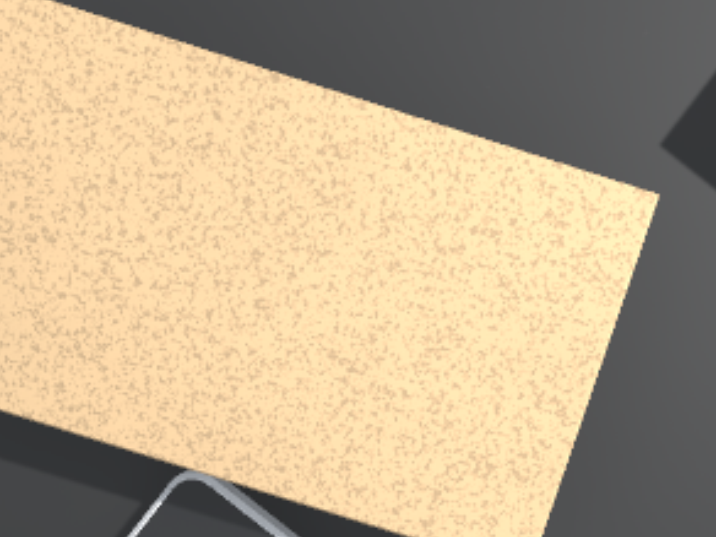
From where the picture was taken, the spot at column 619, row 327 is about 24.3 cm away.
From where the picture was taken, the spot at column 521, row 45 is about 24.6 cm away.
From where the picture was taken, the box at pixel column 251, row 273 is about 21.3 cm away.
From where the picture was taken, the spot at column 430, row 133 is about 20.4 cm away.
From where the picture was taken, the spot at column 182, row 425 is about 21.7 cm away.
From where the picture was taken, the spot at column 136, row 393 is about 21.9 cm away.
